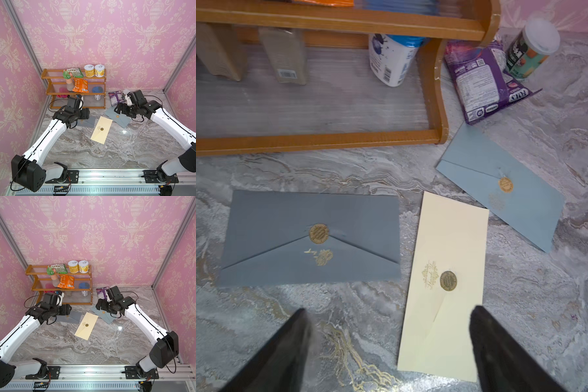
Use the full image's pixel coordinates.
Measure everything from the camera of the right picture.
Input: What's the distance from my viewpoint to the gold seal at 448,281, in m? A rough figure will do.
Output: 0.31
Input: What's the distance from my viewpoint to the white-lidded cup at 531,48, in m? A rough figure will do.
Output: 0.38
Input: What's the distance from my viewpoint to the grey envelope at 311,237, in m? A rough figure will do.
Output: 0.29
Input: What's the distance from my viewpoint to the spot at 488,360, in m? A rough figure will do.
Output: 0.08
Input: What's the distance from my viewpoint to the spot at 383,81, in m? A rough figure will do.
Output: 0.34
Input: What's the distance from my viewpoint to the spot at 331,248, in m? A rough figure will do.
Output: 0.29
